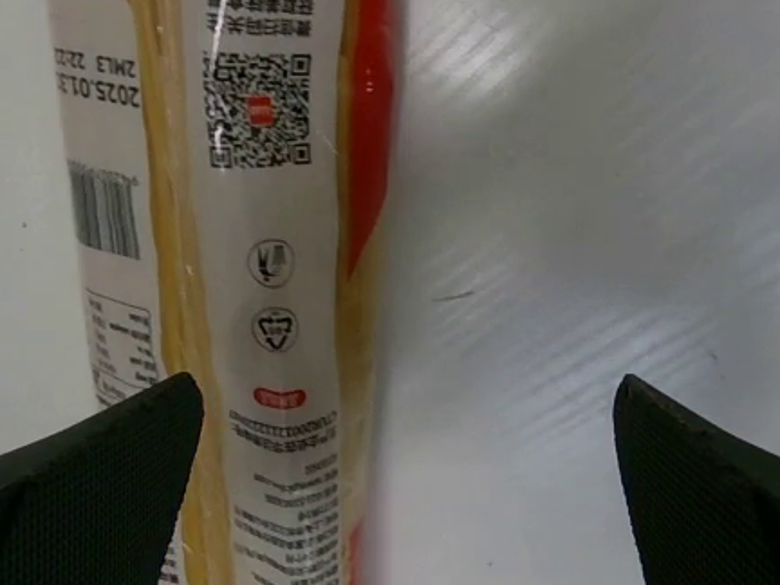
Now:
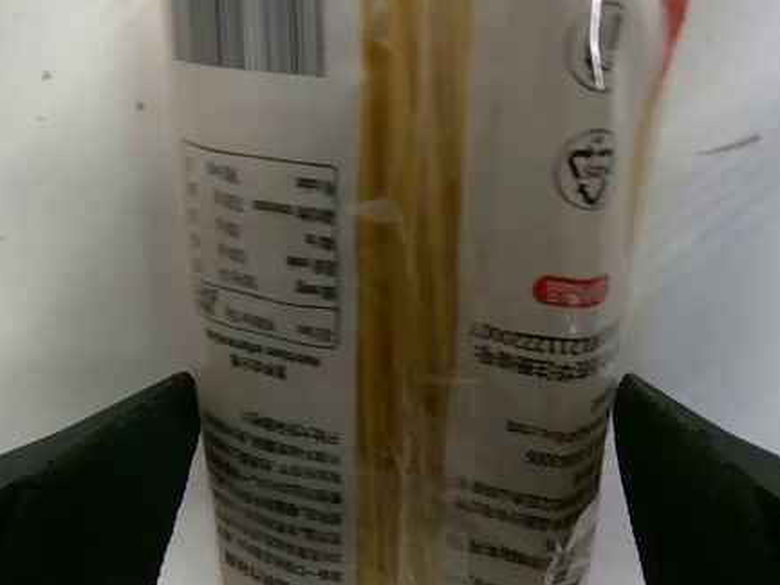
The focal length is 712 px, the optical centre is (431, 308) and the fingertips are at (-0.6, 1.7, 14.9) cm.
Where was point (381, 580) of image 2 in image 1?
[200, 569]
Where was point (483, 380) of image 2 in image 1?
[238, 446]
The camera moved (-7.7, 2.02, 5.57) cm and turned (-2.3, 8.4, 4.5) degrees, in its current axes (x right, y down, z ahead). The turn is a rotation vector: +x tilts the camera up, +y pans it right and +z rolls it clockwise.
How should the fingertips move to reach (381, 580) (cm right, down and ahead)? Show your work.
Match in image 1: (200, 569)
Lens distortion: small
Corrected for the turn = (200, 569) rotated by (2.3, -8.4, -4.5) degrees = (104, 573)
Parallax in x = 104 - 381 = -277 px
Pixels from centre = 104 - 431 = -327 px
Depth = (focal length * move right - pixels from centre * move ahead) / parallax = (712 * (-7.7) - (-327) * 5.57) / (-277) = (-5482.4 - (-1821.39)) / (-277) = -3661.01 / (-277) = 13.2 cm
Right of the camera = (x - centre x) * depth / focal length = (381 - 431) * 13.2 / 712 = -0.9 cm
Down from the camera = (y - centre y) * depth / focal length = (580 - 308) * 13.2 / 712 = 5.0 cm
Offset = (right, down, depth) - fingertips = (-0.9, 5.0, 13.2) - (-0.6, 1.7, 14.9) = (-0.3, 3.3, -1.7) cm
Would closing now pinch that exact spot? maybe
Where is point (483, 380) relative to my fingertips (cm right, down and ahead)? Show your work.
Match in image 1: (238, 446)
Lens distortion: small
Corrected for the turn = (238, 446) rotated by (2.3, -8.4, -4.5) degrees = (134, 442)
Parallax in x = 134 - 483 = -349 px
Pixels from centre = 134 - 431 = -297 px
Depth = (focal length * move right - pixels from centre * move ahead) / parallax = (712 * (-7.7) - (-297) * 5.57) / (-349) = (-5482.4 - (-1654.29)) / (-349) = -3828.11 / (-349) = 11.0 cm
Right of the camera = (x - centre x) * depth / focal length = (483 - 431) * 11.0 / 712 = 0.8 cm
Down from the camera = (y - centre y) * depth / focal length = (380 - 308) * 11.0 / 712 = 1.1 cm
Offset = (right, down, depth) - fingertips = (0.8, 1.1, 11.0) - (-0.6, 1.7, 14.9) = (1.4, -0.6, -3.9) cm
Would closing now pinch that exact spot? no
